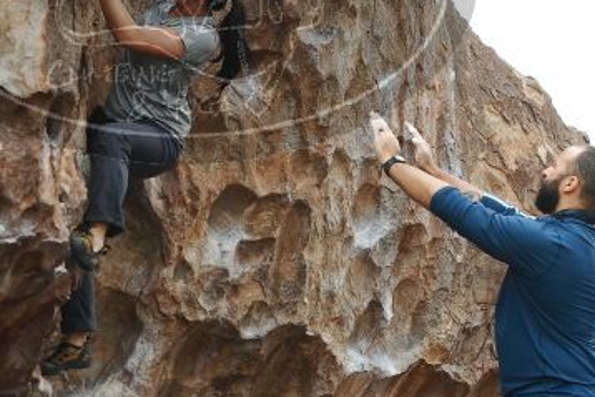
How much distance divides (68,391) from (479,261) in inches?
108

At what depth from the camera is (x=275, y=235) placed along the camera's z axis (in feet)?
21.7

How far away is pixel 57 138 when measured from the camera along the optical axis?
16.0 feet

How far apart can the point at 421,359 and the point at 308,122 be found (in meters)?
1.45

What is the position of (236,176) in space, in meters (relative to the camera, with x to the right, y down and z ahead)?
(-0.27, -0.10, 6.50)

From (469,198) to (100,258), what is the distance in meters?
1.50

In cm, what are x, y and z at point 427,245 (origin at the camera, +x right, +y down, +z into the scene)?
(67, 24, 752)

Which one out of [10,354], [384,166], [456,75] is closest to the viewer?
[10,354]

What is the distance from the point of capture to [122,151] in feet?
17.7

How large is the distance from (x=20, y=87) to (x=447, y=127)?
12.1 feet

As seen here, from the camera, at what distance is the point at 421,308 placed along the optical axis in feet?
24.8

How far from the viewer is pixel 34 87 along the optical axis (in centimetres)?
469

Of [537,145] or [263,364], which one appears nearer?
[263,364]

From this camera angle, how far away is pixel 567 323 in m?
5.76

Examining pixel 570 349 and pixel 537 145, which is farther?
pixel 537 145

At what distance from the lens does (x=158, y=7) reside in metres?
5.88

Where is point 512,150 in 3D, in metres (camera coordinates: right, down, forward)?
(1.26, -0.28, 8.58)

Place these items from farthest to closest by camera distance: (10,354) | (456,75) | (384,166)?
(456,75) > (384,166) > (10,354)

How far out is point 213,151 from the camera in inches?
254

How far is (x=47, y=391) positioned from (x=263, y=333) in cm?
136

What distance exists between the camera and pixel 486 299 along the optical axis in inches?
311

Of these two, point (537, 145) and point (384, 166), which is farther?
point (537, 145)

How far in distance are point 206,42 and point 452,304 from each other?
2.56 meters
